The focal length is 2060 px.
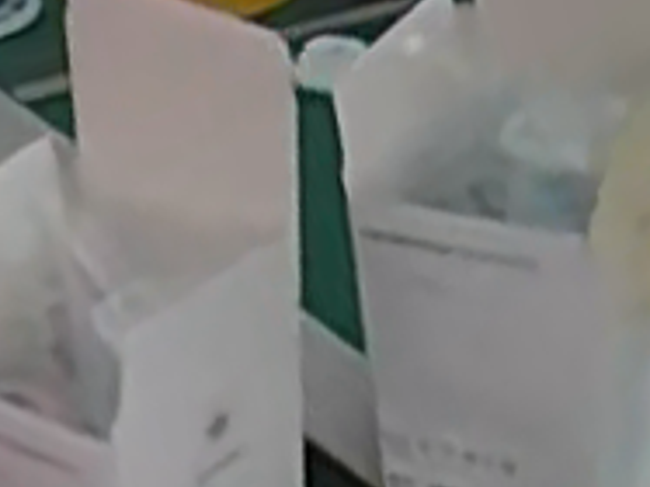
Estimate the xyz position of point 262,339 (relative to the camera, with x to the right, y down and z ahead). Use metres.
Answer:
(-0.016, 0.025, 0.540)

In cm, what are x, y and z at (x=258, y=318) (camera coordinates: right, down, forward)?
(-1.7, 1.9, 53.3)

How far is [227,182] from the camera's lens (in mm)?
523

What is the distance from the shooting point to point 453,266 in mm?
595

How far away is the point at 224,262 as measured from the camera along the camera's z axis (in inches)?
20.75

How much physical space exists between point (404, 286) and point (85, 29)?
0.128 m

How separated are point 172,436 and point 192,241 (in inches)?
2.04

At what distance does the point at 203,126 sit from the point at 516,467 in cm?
17.5

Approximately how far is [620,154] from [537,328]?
60 mm

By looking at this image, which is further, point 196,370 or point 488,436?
point 488,436

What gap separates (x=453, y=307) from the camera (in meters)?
0.604

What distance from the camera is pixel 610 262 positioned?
1.935ft

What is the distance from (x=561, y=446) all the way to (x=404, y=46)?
0.132 m

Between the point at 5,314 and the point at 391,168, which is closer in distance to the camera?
the point at 5,314

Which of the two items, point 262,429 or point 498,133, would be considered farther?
point 498,133

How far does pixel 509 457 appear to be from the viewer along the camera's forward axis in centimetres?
63.5

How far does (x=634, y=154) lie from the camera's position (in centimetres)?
57.8

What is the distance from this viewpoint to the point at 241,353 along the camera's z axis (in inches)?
21.22

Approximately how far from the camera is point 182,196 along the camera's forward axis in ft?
1.746

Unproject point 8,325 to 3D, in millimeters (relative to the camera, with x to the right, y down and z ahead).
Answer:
(-85, 22, 561)

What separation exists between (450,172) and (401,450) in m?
0.094
